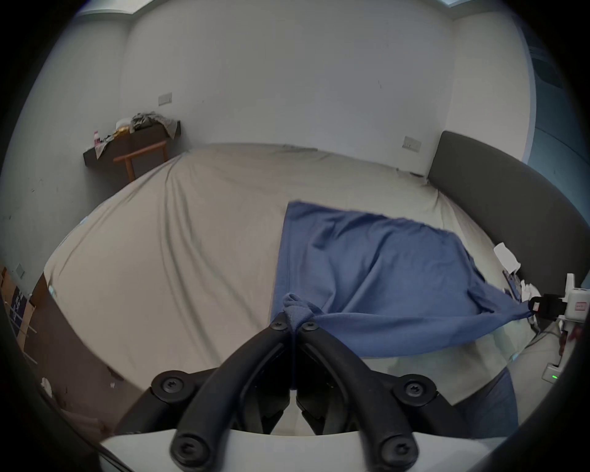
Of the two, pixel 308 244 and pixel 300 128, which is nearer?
pixel 308 244

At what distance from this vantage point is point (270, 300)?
28.0 centimetres

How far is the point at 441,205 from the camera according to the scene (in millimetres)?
764

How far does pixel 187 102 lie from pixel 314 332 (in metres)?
1.78

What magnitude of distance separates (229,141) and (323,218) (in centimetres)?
126.6

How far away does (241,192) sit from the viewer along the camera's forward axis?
0.57 meters

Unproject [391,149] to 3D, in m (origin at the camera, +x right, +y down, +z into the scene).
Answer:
(0.777, -0.713, 1.169)

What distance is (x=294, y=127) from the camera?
116.4cm

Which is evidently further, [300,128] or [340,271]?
[300,128]

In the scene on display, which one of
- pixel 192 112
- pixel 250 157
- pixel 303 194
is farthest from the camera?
pixel 192 112

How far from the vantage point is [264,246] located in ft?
1.25

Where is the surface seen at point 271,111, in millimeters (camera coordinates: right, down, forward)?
(-176, -947, 1089)

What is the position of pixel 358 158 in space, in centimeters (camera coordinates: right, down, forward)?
(50.5, -63.1, 125.8)

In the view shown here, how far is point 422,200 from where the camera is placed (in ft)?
2.49

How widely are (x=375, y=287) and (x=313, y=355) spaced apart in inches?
10.12

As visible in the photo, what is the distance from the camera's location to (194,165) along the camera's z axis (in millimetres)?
777

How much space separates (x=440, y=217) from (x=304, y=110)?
112.9 centimetres

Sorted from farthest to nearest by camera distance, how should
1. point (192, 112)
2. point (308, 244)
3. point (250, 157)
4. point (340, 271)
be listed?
point (192, 112), point (250, 157), point (308, 244), point (340, 271)

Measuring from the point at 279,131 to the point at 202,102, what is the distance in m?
0.73

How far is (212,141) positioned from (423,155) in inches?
71.82

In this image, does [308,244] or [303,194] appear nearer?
[308,244]

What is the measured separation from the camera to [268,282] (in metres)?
0.31

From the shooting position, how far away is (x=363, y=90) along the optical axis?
919mm
